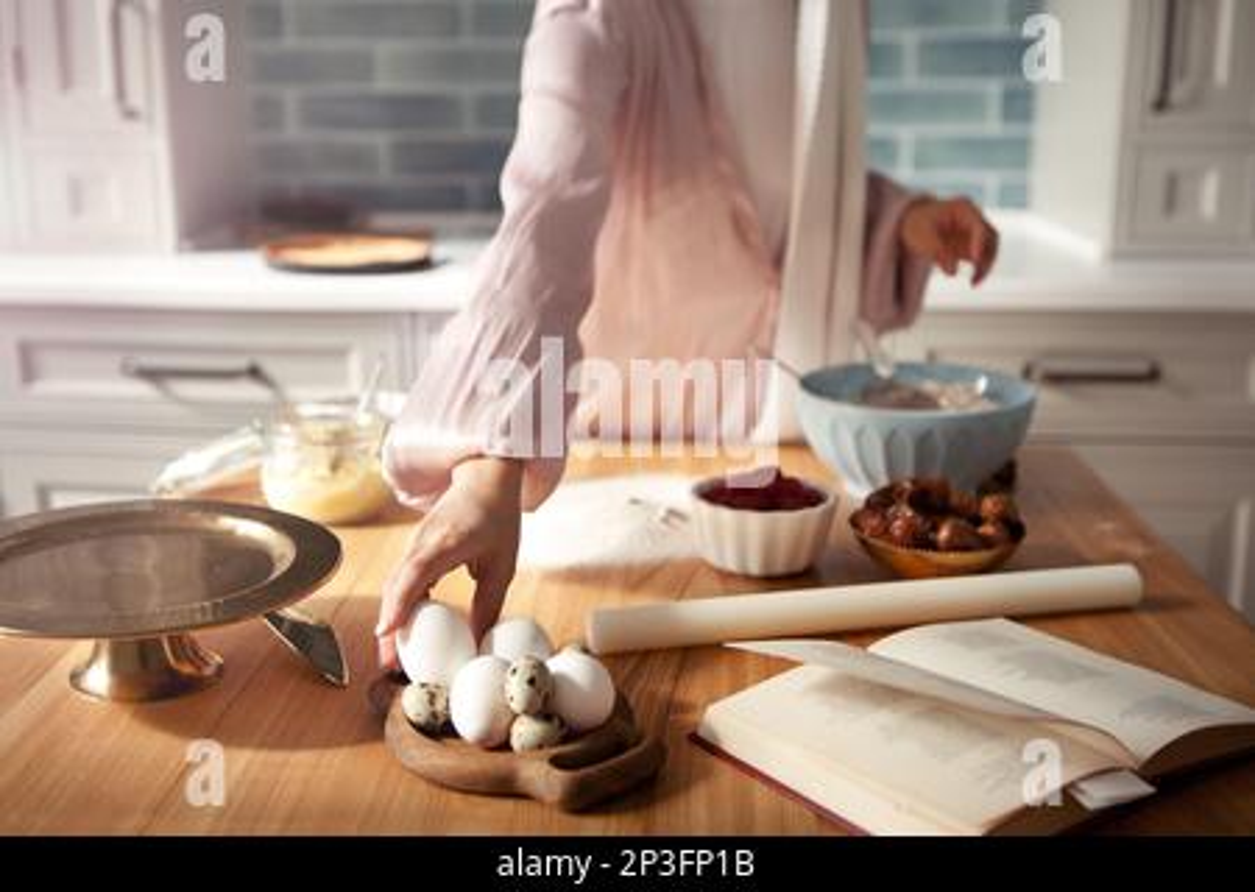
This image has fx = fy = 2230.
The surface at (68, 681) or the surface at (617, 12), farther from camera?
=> the surface at (617, 12)
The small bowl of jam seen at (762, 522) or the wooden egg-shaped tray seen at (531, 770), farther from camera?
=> the small bowl of jam
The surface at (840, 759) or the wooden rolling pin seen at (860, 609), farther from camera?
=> the wooden rolling pin seen at (860, 609)
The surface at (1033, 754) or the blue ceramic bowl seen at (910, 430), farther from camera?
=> the blue ceramic bowl seen at (910, 430)
